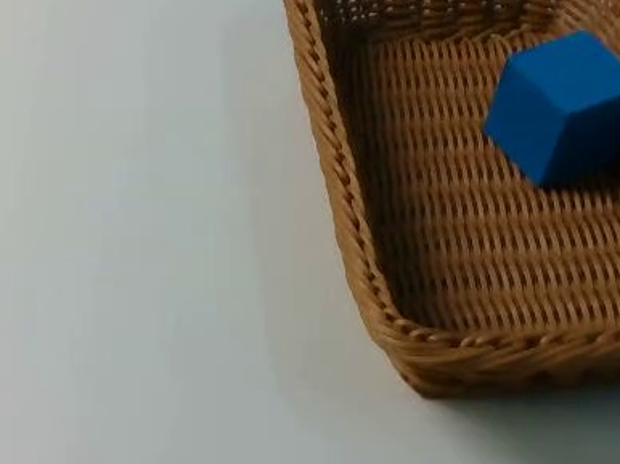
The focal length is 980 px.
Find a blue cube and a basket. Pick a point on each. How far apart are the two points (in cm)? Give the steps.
Blue cube: at (567, 103), depth ≈ 48.6 cm
Basket: at (497, 283), depth ≈ 49.2 cm
Offset in the image plane ≈ 9.4 cm
Depth offset = 49.2 − 48.6 = 0.6 cm
Total distance = √(offset in the image plane² + depth offset²) = √(9.4² + 0.6²) = 9.4 cm
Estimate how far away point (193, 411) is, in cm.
45.5
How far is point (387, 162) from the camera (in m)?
0.542
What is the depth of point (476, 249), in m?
0.506
